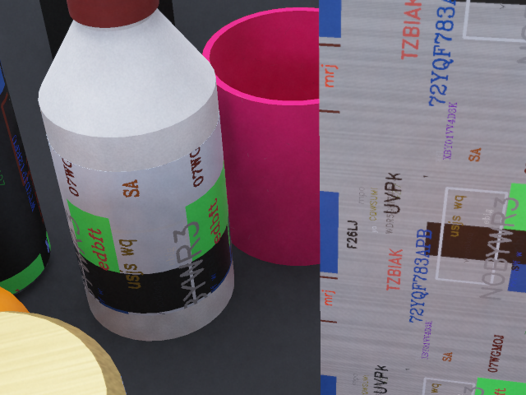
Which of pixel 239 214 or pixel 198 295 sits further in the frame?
pixel 239 214

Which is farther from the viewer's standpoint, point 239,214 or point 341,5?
point 239,214

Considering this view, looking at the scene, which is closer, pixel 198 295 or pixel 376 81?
pixel 376 81

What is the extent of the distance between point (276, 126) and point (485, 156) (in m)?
0.155

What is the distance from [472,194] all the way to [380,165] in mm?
22

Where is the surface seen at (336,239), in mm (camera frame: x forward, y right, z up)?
(215, 18, -10)

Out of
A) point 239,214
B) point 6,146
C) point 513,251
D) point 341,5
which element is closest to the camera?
point 341,5

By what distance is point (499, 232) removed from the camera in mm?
204

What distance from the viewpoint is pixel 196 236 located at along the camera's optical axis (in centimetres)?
33.1

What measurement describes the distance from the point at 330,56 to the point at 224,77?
0.209 m

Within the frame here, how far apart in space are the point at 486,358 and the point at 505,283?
0.092 feet

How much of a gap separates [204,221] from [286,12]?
0.366ft

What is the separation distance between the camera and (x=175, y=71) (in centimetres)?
29.7

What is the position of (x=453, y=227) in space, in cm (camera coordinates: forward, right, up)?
(20.6, 4.4, -0.7)

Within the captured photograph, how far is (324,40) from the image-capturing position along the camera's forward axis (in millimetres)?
181

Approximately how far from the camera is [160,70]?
0.294 meters

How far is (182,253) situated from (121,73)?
76 millimetres

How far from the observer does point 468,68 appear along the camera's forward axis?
0.586ft

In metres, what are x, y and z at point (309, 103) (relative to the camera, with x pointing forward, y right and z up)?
(0.333, 0.017, 0.035)

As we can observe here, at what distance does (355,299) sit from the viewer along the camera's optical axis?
227 millimetres

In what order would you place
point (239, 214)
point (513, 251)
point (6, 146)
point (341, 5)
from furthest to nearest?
1. point (239, 214)
2. point (6, 146)
3. point (513, 251)
4. point (341, 5)

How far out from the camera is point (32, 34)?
55.3cm

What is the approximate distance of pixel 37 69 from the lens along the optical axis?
521mm
